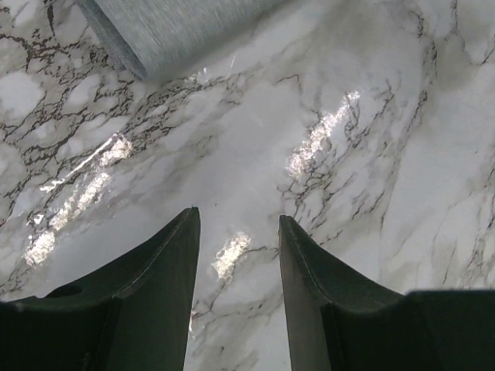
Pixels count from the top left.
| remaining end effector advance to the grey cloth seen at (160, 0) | 4 in |
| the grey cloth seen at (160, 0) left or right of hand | left |
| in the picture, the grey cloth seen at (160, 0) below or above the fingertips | above |
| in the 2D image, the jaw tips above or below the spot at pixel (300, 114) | below |
